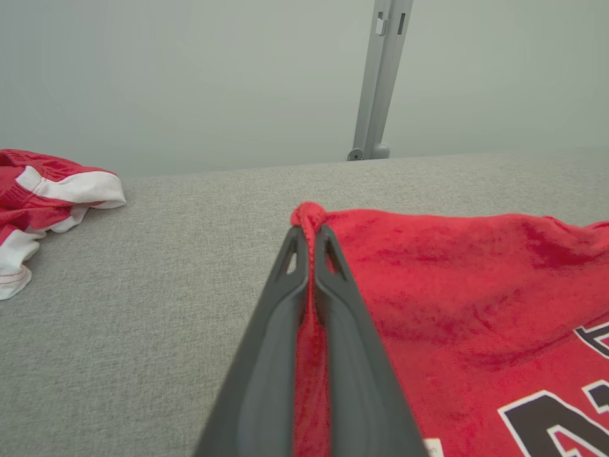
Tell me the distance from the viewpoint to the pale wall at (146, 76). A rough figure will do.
The pale wall at (146, 76) sits about 51 centimetres away.
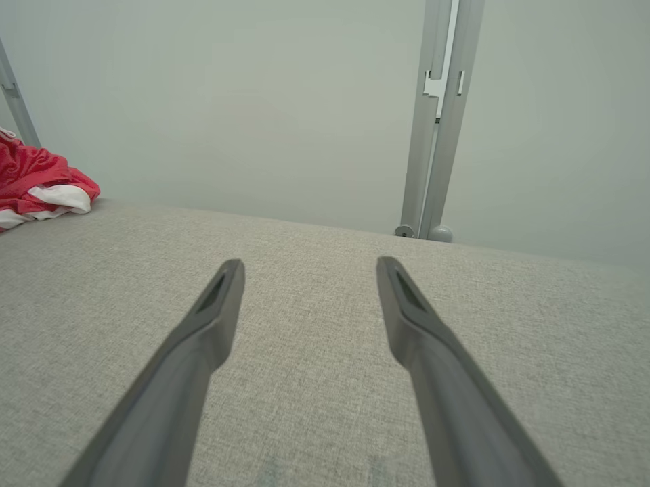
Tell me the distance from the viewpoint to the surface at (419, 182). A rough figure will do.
The surface at (419, 182) sits about 61 centimetres away.
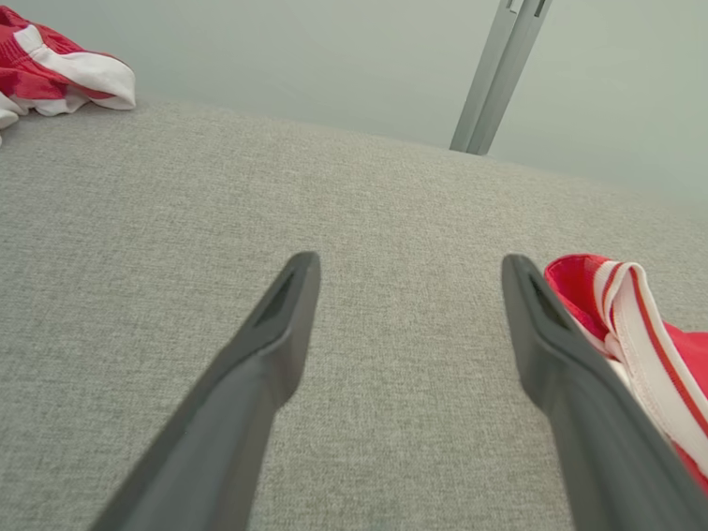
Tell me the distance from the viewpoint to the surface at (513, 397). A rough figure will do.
The surface at (513, 397) sits about 21 centimetres away.
